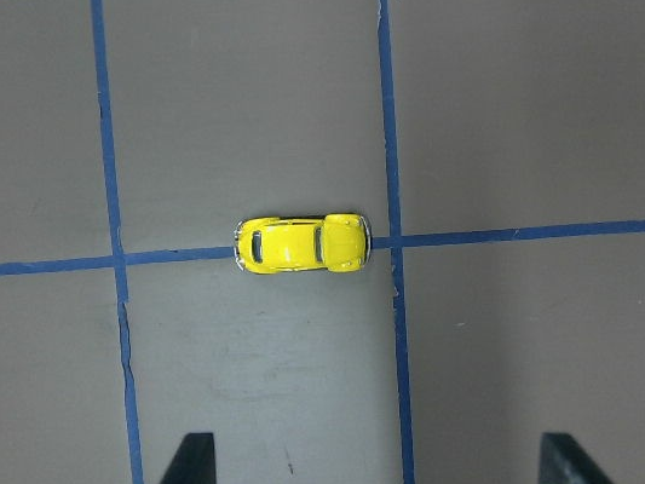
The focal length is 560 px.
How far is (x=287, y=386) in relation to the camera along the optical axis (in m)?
0.49

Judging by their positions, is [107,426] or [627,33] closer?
[627,33]

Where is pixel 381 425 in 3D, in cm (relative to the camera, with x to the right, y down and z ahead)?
(5.2, 16.0, 48.8)

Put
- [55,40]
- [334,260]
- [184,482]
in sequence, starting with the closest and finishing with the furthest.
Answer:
[184,482], [334,260], [55,40]

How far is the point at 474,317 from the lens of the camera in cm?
47.8

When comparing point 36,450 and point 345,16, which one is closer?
point 345,16

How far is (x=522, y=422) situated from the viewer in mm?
481

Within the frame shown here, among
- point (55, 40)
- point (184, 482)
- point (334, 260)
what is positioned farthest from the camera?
point (55, 40)

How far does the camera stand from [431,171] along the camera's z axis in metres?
0.47

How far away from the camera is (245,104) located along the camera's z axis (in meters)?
0.48

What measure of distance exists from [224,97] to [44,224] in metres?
0.19

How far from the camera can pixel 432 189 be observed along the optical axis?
473 millimetres

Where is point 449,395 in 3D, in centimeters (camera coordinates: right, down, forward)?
(11.0, 13.3, 48.3)

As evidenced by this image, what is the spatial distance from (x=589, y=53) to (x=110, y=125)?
0.40 meters

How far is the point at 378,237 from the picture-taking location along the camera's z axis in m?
0.48

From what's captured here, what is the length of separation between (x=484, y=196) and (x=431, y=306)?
0.339ft

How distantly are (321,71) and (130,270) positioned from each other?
23.7 cm

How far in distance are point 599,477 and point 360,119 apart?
1.263 feet

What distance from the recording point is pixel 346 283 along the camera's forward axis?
0.48m

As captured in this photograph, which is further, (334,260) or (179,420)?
(179,420)

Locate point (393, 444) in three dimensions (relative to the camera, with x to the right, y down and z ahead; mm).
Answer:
(62, 177, 488)

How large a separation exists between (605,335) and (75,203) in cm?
46.8

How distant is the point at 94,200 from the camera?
48.8 cm
